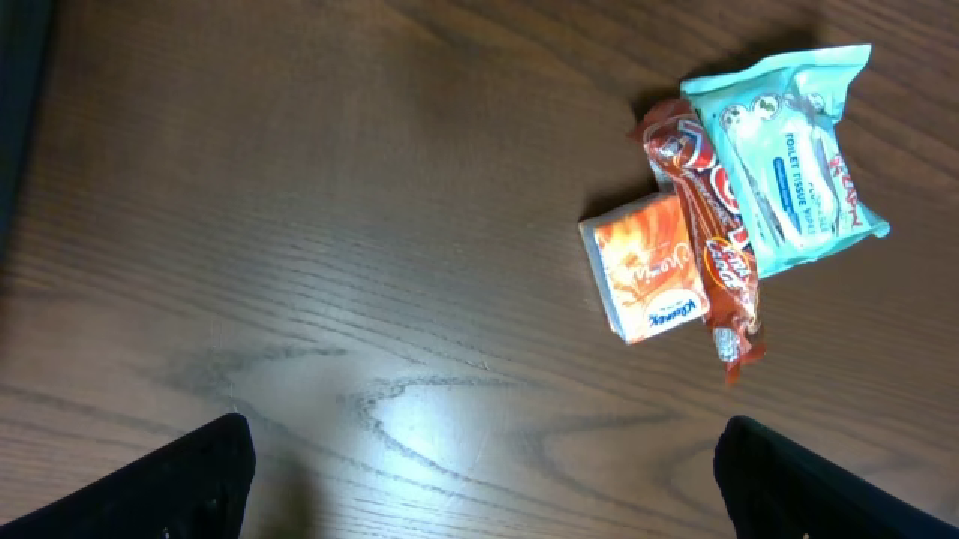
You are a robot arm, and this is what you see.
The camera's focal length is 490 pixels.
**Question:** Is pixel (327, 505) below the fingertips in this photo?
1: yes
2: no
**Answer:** 1

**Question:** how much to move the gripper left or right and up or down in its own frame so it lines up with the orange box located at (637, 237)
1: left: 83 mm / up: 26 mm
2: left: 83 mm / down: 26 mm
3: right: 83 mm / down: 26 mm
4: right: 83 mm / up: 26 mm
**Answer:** 3

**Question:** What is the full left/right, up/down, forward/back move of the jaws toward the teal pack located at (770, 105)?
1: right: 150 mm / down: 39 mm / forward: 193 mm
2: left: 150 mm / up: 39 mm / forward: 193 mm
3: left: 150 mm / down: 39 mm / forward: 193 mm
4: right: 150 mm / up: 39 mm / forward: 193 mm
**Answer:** 4

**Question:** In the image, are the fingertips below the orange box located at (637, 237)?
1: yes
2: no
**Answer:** 1

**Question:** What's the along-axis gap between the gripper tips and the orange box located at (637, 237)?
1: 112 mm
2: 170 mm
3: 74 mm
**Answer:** 2

